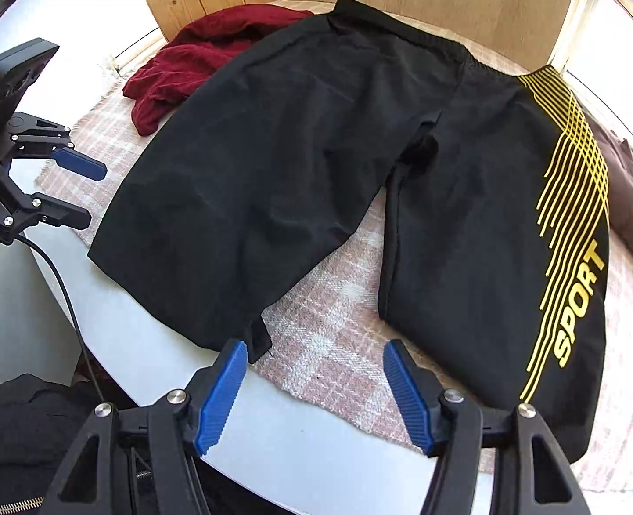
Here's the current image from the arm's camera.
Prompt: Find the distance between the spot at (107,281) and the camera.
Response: about 172 millimeters

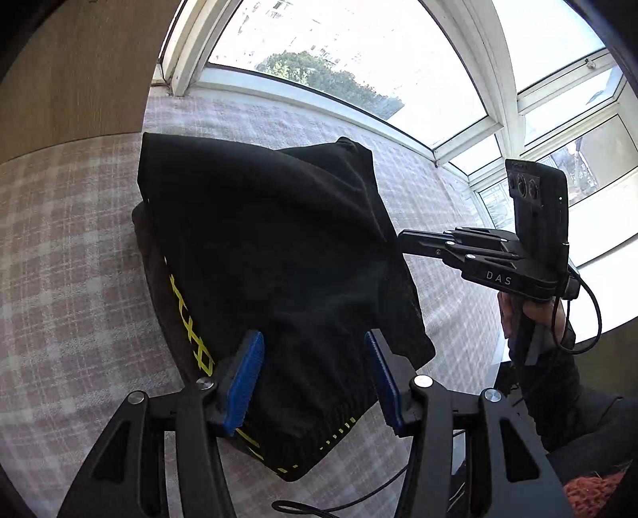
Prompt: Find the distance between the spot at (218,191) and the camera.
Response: about 137 millimeters

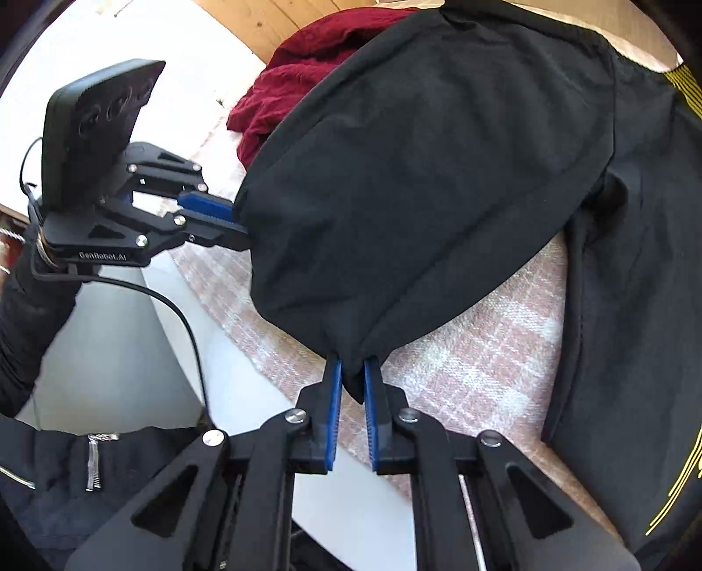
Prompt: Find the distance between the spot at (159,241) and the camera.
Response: about 117 millimeters

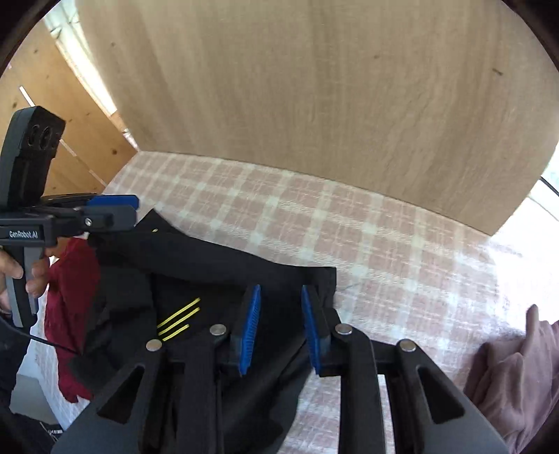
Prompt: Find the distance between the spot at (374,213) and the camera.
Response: about 150 millimeters

